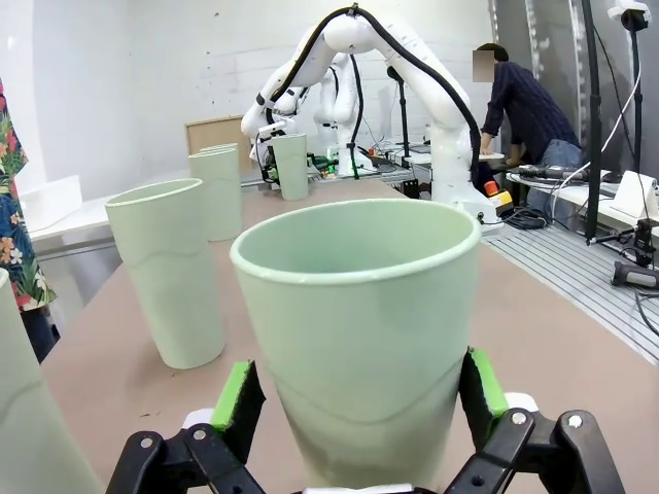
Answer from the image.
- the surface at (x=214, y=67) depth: 3277 mm.
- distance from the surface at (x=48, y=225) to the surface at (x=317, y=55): 1143 mm.
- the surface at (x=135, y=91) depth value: 3139 mm.
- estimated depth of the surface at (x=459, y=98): 822 mm.
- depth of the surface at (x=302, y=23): 3272 mm.
